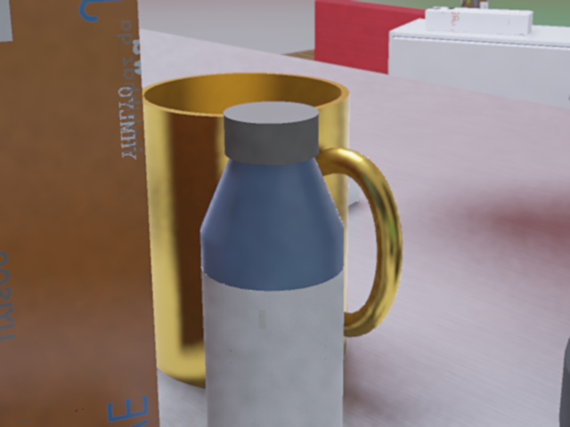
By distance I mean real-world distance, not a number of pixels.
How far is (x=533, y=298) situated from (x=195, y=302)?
18.2 centimetres

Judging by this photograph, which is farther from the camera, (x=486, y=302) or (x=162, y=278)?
(x=486, y=302)

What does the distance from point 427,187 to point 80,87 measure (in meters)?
0.393

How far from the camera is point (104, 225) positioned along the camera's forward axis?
32.4cm

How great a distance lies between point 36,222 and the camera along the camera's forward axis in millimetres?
315

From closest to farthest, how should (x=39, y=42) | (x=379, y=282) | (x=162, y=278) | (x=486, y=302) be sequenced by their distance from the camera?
(x=39, y=42) → (x=379, y=282) → (x=162, y=278) → (x=486, y=302)

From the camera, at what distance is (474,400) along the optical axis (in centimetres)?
40.1

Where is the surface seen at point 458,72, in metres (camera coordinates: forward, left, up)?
(1.850, -0.313, 0.255)

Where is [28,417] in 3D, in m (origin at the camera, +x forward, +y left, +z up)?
(0.333, 0.083, -0.066)

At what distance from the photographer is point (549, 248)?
0.560 meters

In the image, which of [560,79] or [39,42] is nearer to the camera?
[39,42]

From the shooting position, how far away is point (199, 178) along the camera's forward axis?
0.383 metres

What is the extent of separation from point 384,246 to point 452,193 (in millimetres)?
288

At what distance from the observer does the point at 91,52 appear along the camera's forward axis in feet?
1.005

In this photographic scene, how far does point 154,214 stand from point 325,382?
11.0 centimetres

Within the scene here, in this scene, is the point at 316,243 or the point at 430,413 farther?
the point at 430,413

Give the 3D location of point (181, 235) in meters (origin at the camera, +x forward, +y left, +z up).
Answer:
(0.395, 0.040, -0.008)

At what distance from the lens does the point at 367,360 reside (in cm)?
43.5

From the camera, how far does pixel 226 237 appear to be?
1.038ft

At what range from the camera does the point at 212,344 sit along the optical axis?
1.093ft

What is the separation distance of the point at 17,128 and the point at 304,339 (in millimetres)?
109

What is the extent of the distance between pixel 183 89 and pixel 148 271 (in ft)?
0.428

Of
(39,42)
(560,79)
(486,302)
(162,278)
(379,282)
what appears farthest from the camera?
(560,79)
